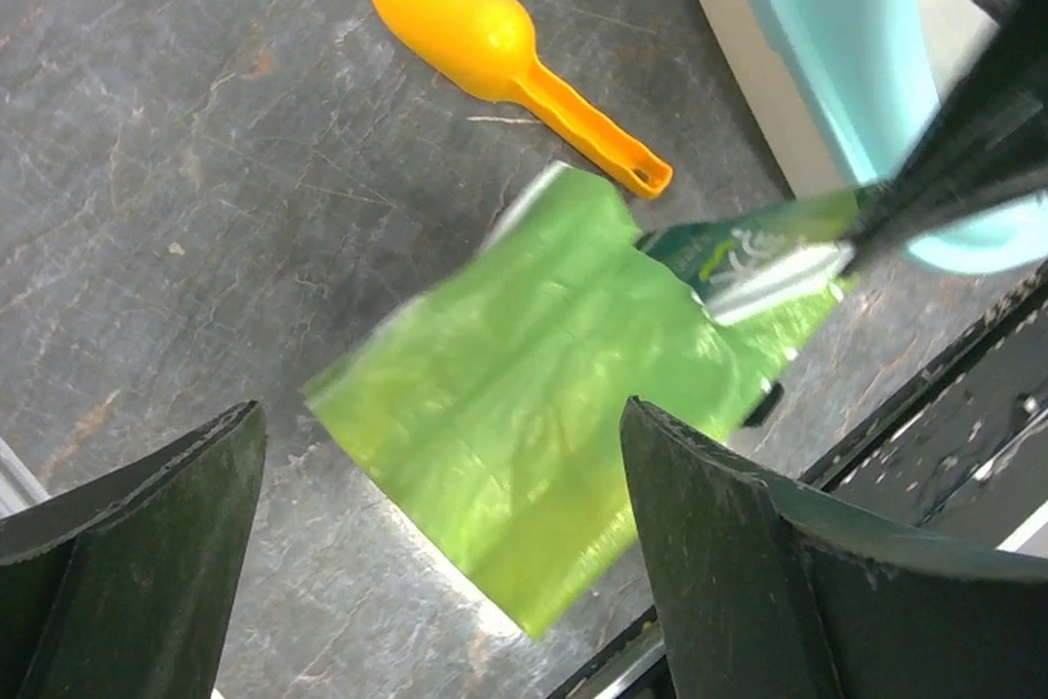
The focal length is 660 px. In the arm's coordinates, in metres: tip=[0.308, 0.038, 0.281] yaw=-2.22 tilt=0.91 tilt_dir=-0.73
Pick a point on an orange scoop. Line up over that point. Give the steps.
Orange scoop: pixel (456, 19)
Going straight down, the gripper lands at: (424, 398)
Offset right in the image ≈ 0.033 m
Offset up in the image ≈ 0.213 m
Image right, in the arm's axes = (cos(yaw), sin(yaw)) = (cos(-2.22), sin(-2.22)) = (-0.605, -0.797)
Image up, in the arm's axes = (-sin(yaw), cos(yaw)) = (0.797, -0.605)
Move = offset right × image right + offset up × image up = 0.033 × (-0.605, -0.797) + 0.213 × (0.797, -0.605) = (0.150, -0.155) m
Goal = tip + move = (0.308, 0.038) + (0.150, -0.155) = (0.458, -0.117) m
Length of the move = √(0.150² + (-0.155)²) = 0.216 m
Lined up before the move (within 0.02 m)? 0.216 ≥ 0.02, so no
